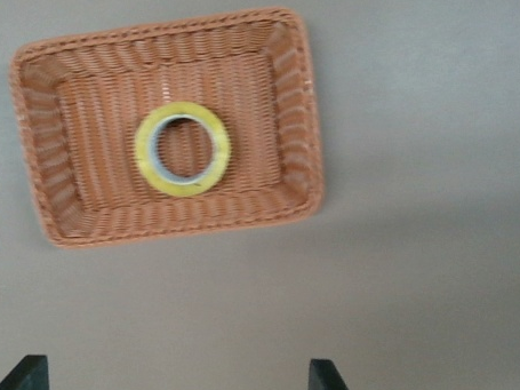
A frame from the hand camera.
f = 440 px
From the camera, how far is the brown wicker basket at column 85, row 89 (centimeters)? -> The depth is 56 centimeters.
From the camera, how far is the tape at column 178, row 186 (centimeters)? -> The depth is 54 centimeters.
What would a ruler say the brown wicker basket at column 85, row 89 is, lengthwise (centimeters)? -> Roughly 34 centimeters at its longest.
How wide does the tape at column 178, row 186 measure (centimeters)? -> 11 centimeters wide.
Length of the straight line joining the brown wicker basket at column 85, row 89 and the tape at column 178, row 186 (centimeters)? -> Close to 18 centimeters.
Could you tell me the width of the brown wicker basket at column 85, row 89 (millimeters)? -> I'd say 244 millimeters.
